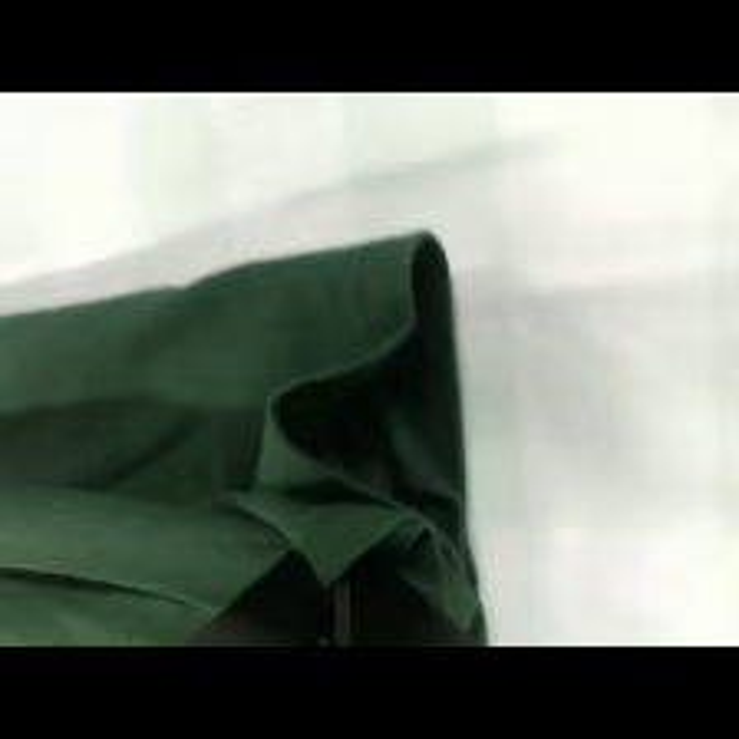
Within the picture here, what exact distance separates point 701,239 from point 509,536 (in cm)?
7.8

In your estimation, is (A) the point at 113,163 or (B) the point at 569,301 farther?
(A) the point at 113,163

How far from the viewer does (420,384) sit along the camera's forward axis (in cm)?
18.4

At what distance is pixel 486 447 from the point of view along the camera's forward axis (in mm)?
181

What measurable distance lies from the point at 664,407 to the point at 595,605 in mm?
50

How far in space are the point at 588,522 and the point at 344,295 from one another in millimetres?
80

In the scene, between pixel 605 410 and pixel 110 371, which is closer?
pixel 605 410

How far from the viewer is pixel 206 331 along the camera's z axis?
8.27 inches

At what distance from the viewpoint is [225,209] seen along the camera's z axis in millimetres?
209

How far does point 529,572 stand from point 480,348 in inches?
2.18

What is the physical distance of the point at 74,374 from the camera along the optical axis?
0.23 meters

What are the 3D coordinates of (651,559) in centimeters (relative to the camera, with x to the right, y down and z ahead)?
(7.2, 3.2, 16.5)

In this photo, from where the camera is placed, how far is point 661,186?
0.486 ft

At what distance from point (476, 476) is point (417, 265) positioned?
2.09 inches

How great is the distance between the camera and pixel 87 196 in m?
0.24

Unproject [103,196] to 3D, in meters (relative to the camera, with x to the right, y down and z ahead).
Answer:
(-0.067, -0.066, 0.234)

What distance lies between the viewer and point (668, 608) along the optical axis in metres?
0.17

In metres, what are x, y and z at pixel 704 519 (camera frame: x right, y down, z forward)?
(0.079, 0.023, 0.157)

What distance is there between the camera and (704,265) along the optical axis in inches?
5.78

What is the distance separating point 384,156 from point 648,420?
85mm
